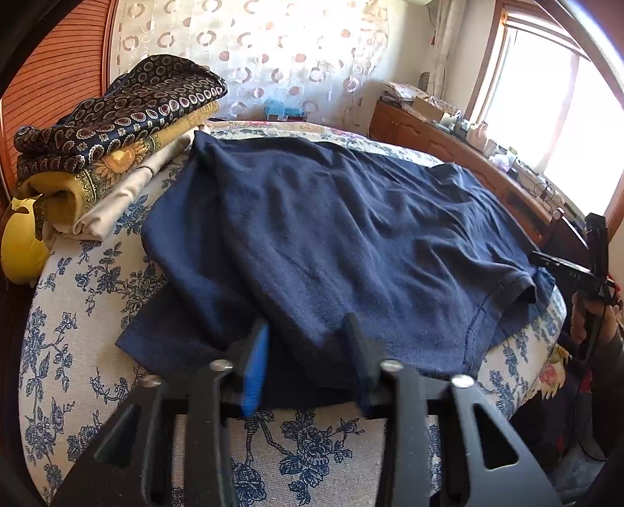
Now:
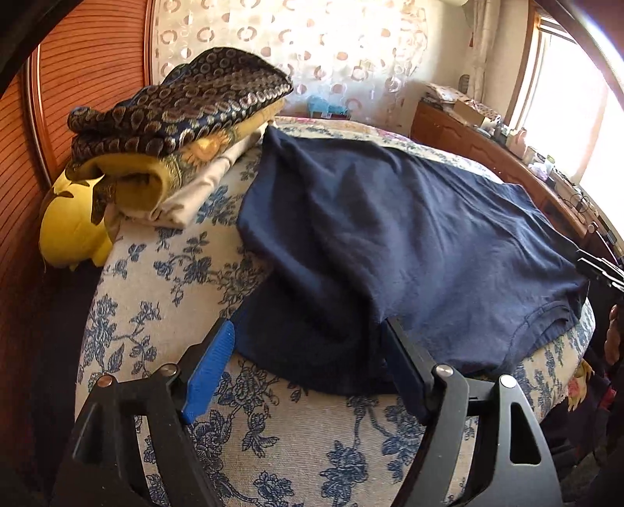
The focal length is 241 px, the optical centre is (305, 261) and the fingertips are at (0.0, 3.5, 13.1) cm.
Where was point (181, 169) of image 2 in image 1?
[95, 183]
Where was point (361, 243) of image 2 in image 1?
[268, 245]
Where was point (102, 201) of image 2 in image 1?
[39, 218]
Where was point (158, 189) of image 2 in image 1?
[74, 204]
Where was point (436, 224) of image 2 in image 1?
[366, 217]
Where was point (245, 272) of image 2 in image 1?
[147, 280]
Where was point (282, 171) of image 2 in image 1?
[199, 175]
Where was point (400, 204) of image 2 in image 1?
[323, 200]
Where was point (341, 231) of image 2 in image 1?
[248, 234]
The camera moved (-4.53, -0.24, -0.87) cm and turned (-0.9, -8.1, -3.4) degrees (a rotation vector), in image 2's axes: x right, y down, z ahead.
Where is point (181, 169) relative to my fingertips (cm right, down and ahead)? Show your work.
Same point in image 1: (95, 183)
Lens distortion: too large to triangulate
Depth ≈ 14.9 cm
Right of the camera ≈ -9.0 cm
Down from the camera ≈ -6.7 cm
From the fingertips = (right, down, depth) - fingertips = (-9.0, -6.7, 14.9) - (0.0, 3.5, 13.1) = (-9.0, -10.2, 1.8) cm
If I closed now, would that point be between the fingertips? no
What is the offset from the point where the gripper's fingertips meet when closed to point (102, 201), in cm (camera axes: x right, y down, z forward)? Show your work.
Same point in image 1: (39, 218)
Lens distortion: too large to triangulate
Depth ≈ 15.4 cm
Right of the camera ≈ -18.3 cm
Down from the camera ≈ -5.5 cm
From the fingertips = (right, down, depth) - fingertips = (-18.3, -5.5, 15.4) - (0.0, 3.5, 13.1) = (-18.3, -9.0, 2.3) cm
If I closed now, would that point be between the fingertips? no
